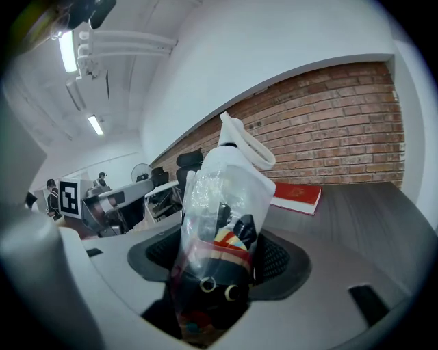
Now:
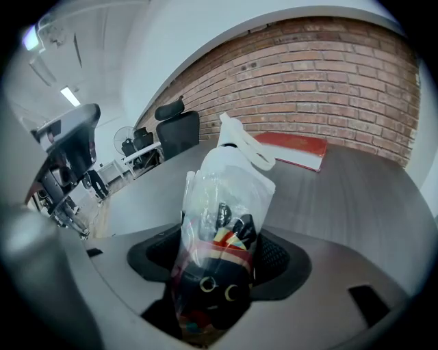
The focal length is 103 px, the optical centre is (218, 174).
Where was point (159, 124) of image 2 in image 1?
[179, 169]
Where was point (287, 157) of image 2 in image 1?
[288, 205]
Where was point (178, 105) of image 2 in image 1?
[198, 156]
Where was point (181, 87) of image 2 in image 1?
[198, 137]
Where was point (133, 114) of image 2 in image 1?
[151, 153]
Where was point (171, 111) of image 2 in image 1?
[191, 159]
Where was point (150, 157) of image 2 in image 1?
[165, 195]
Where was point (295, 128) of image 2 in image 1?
[297, 173]
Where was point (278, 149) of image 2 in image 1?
[282, 200]
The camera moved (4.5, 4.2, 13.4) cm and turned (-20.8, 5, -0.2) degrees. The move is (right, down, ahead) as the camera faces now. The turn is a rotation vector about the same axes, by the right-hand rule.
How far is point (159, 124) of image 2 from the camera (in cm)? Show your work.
Same point in image 1: (179, 169)
Lens distortion: too large to triangulate
Depth ≈ 92.8 cm
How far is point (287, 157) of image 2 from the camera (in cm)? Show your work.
Same point in image 1: (288, 205)
Lens distortion: too large to triangulate
Depth ≈ 29.3 cm
